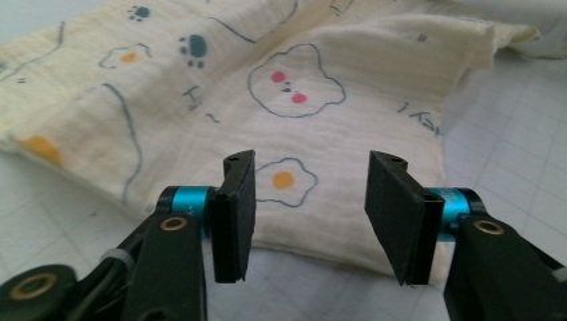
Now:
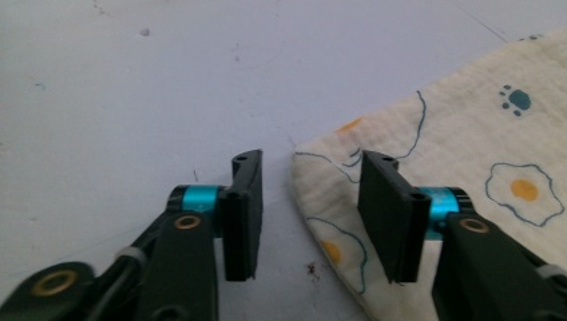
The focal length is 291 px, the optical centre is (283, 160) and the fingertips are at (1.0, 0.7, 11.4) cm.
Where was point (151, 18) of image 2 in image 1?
out of view
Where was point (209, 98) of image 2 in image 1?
out of view
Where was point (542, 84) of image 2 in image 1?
[216, 32]
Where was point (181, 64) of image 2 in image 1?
out of view
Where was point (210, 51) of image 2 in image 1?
out of view
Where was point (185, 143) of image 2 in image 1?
out of view
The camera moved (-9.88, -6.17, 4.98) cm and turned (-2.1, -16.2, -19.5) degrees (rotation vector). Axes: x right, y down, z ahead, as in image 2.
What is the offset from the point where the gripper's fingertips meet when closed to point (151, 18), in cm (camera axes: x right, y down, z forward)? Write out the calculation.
Match in image 1: out of view, so can't triangulate
Depth by eye ≈ 17.4 cm
Right of the camera ≈ -8.0 cm
Down from the camera ≈ -8.6 cm
Offset = (right, down, depth) - fingertips = (-8.0, -8.6, 17.4) - (1.0, 0.7, 11.4) = (-9.0, -9.3, 6.0) cm
Between the fingers? no
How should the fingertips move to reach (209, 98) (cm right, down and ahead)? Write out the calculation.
Match in image 1: out of view, so can't triangulate
Depth by eye ≈ 14.1 cm
Right of the camera = (x - centre x) * depth / focal length = (209 - 283) * 14.1 / 291 = -3.6 cm
Down from the camera = (y - centre y) * depth / focal length = (98 - 160) * 14.1 / 291 = -3.0 cm
Offset = (right, down, depth) - fingertips = (-3.6, -3.0, 14.1) - (1.0, 0.7, 11.4) = (-4.6, -3.7, 2.7) cm
Between the fingers? no
